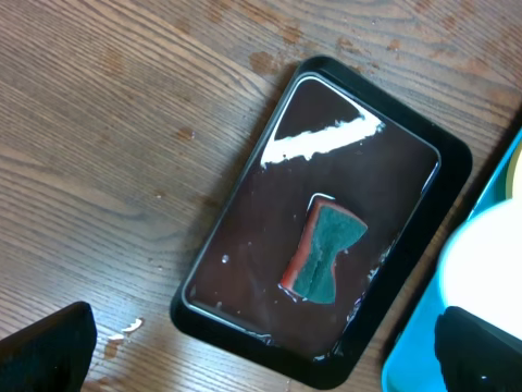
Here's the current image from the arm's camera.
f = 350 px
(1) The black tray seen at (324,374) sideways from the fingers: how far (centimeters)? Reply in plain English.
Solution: From here, 6.0 centimetres to the right.
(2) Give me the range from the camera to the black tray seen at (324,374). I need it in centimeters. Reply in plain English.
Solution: Its depth is about 36.1 centimetres.
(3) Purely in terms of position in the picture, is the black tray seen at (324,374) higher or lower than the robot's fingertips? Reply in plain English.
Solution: In the picture, the black tray seen at (324,374) appears lower than the robot's fingertips.
